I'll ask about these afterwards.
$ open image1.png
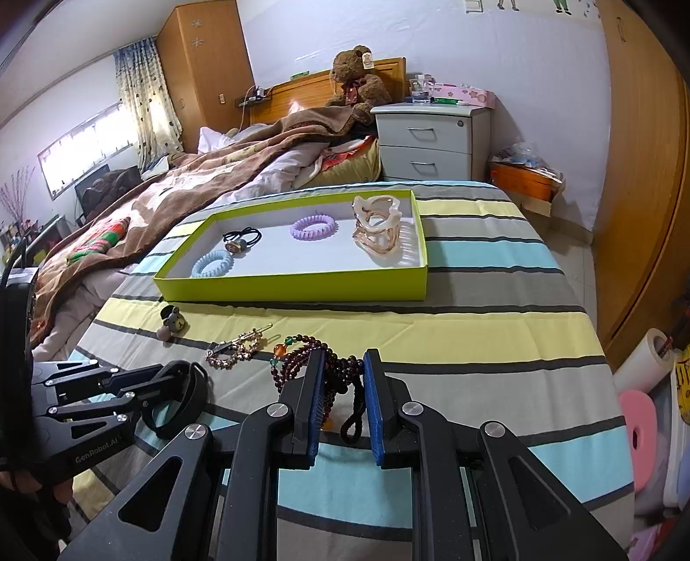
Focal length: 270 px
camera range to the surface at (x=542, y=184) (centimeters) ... 85
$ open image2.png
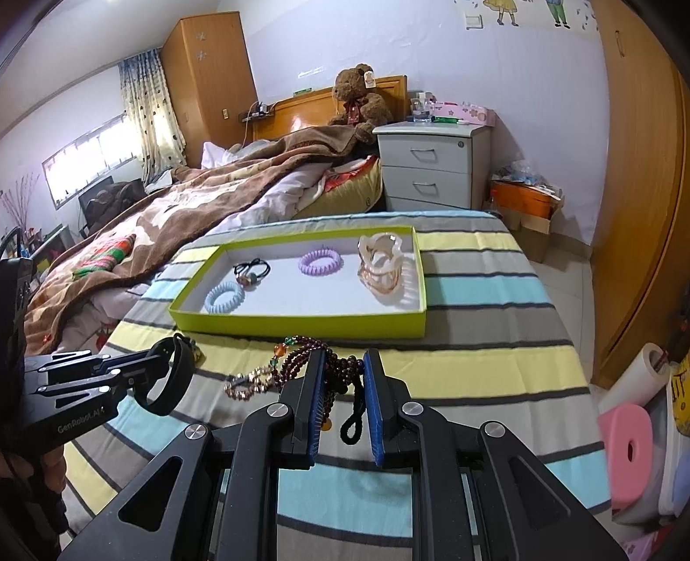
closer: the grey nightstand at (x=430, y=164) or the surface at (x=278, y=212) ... surface at (x=278, y=212)
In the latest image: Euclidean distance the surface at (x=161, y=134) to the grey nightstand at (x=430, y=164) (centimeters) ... 259
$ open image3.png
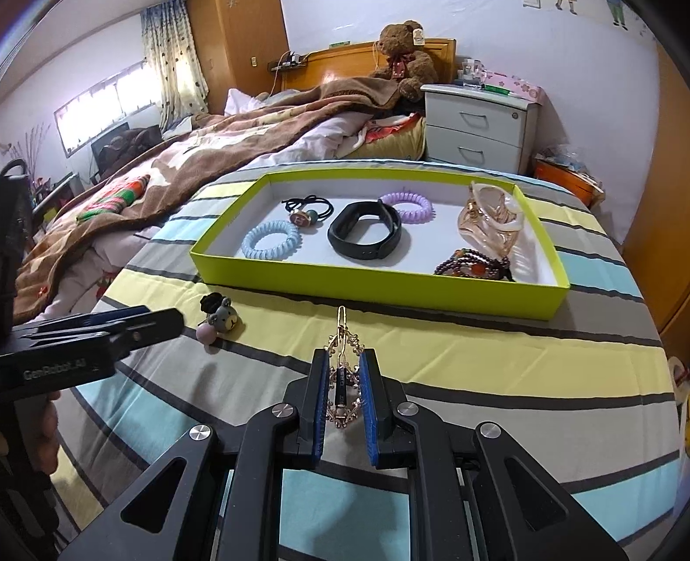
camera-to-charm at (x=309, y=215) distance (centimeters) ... 24
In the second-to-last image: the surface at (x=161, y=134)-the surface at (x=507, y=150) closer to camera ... surface at (x=507, y=150)
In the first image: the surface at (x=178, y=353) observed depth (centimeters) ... 20
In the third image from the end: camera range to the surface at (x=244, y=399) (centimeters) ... 16
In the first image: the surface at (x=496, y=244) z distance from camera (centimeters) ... 25
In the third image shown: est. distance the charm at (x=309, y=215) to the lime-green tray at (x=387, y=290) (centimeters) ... 12
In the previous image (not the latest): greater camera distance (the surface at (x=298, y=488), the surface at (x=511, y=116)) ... surface at (x=511, y=116)
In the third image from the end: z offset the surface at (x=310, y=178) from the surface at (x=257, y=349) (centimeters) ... 68
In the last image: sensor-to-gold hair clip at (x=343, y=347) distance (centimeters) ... 14
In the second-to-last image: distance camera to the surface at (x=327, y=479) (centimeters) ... 14
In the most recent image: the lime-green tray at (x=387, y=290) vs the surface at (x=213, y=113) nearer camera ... lime-green tray at (x=387, y=290)
